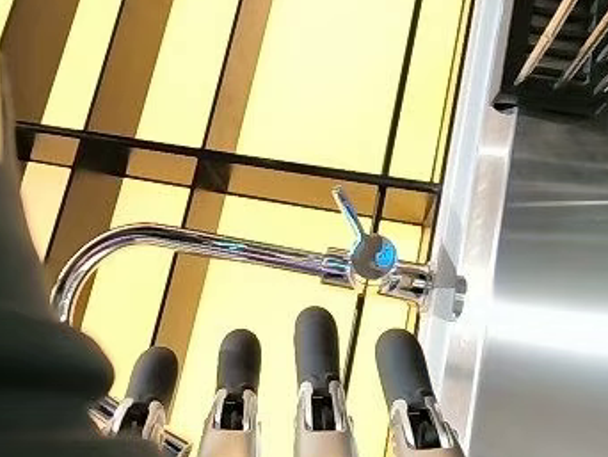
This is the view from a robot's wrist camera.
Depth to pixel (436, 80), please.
Pixel (436, 80) sits about 69 cm away.
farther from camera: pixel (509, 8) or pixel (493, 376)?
Pixel (509, 8) is deeper.
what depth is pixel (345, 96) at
That's 69 cm.
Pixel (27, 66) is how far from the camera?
Looks like 79 cm.
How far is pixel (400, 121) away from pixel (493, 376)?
Estimated: 34 cm.
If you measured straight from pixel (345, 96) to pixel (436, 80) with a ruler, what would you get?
Estimated: 11 cm.
